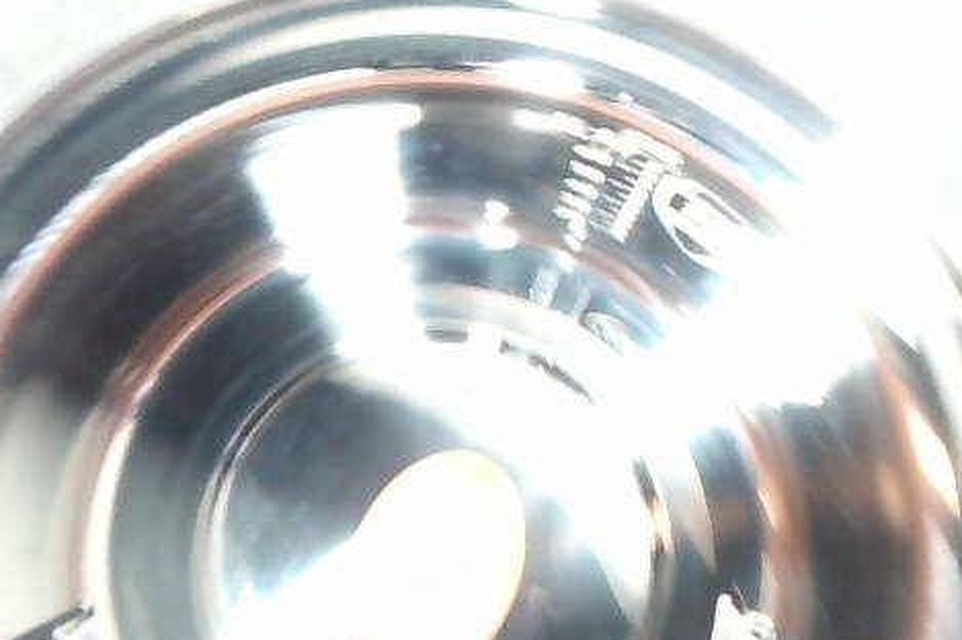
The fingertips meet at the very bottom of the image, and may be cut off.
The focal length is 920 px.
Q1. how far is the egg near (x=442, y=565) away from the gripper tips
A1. About 147 mm

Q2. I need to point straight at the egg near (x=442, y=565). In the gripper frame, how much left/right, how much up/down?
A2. Right by 5 mm, then down by 61 mm

